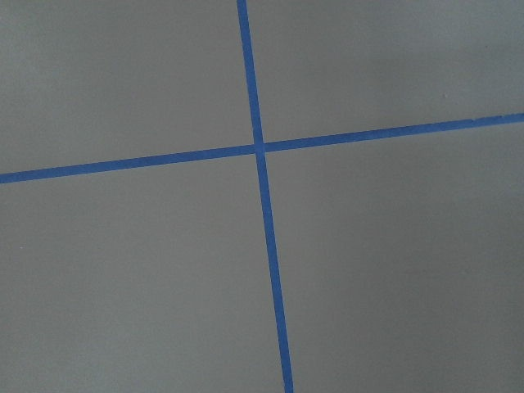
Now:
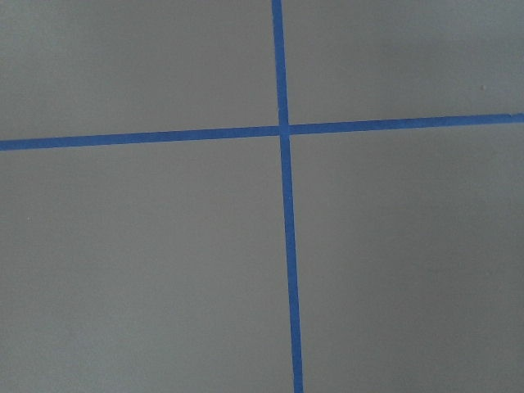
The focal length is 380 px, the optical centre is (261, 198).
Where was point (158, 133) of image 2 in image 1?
[140, 159]
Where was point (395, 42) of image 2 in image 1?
[358, 60]
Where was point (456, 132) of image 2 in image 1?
[422, 139]
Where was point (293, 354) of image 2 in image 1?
[282, 361]
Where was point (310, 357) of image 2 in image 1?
[299, 363]
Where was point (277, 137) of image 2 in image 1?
[254, 155]
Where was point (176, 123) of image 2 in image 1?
[157, 148]
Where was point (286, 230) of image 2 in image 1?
[268, 242]
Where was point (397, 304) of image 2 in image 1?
[379, 306]
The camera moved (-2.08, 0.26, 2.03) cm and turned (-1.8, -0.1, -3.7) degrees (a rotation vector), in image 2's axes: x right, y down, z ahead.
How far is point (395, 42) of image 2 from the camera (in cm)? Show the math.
In image 1: (358, 60)
Lens distortion: small
With the camera's turn undone = (358, 60) rotated by (1.8, 0.1, 3.7) degrees = (369, 53)
Parallax in x = 369 − 395 = -26 px
Pixels from centre = 369 − 261 = 108 px
Depth = (focal length × move right − pixels from centre × move ahead) ÷ parallax = (380 × (-2.08) − 108 × 2.03) ÷ (-26) = (-790.4 − 219.24) ÷ (-26) = -1009.64 ÷ (-26) = 38.8 cm
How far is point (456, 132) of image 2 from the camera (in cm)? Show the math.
In image 1: (422, 139)
Lens distortion: small
With the camera's turn undone = (422, 139) rotated by (1.8, 0.1, 3.7) degrees = (427, 137)
Parallax in x = 427 − 456 = -29 px
Pixels from centre = 427 − 261 = 166 px
Depth = (focal length × move right − pixels from centre × move ahead) ÷ parallax = (380 × (-2.08) − 166 × 2.03) ÷ (-29) = (-790.4 − 336.98) ÷ (-29) = -1127.38 ÷ (-29) = 38.9 cm
